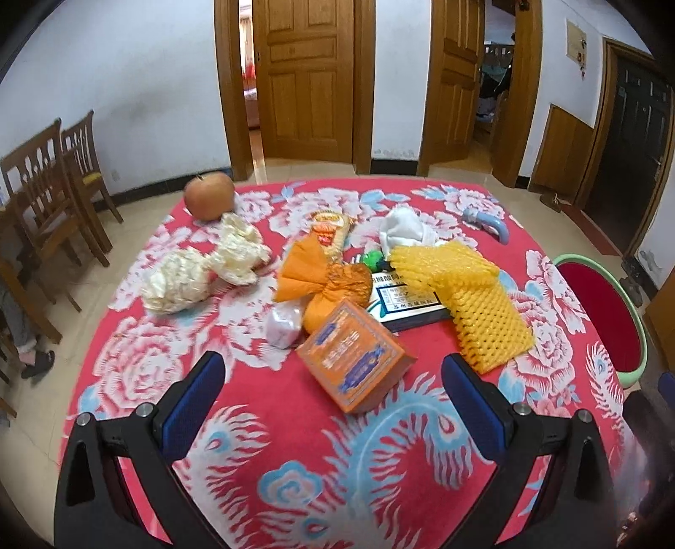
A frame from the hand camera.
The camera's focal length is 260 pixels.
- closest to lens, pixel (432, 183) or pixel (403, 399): Pixel (403, 399)
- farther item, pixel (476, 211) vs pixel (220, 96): Pixel (220, 96)
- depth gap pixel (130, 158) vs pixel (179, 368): 48.9in
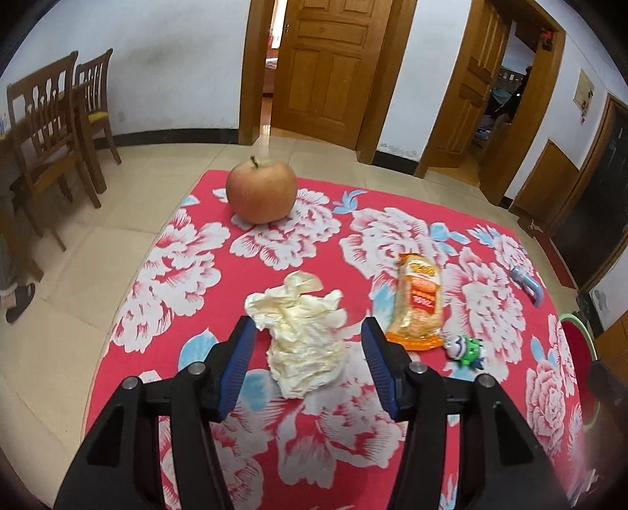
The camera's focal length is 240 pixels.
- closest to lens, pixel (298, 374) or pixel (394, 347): Pixel (394, 347)
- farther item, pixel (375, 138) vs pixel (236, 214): Pixel (375, 138)
